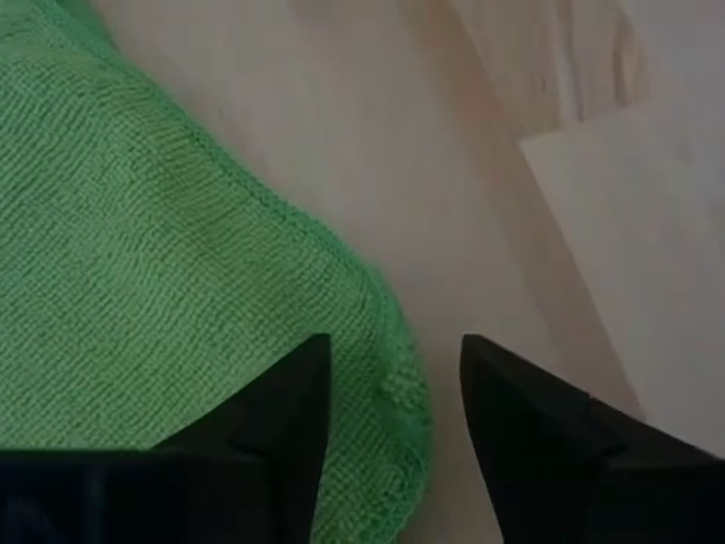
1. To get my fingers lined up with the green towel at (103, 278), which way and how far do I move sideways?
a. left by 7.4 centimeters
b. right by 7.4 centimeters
a
